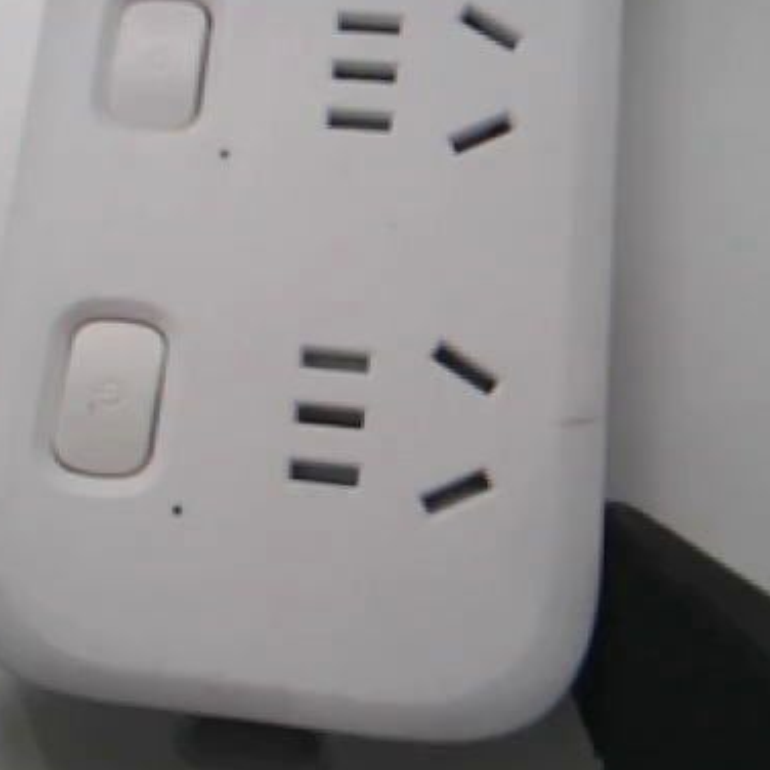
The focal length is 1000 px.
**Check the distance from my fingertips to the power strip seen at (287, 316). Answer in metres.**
0.04 m

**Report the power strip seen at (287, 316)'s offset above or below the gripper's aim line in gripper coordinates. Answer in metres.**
0.04 m up

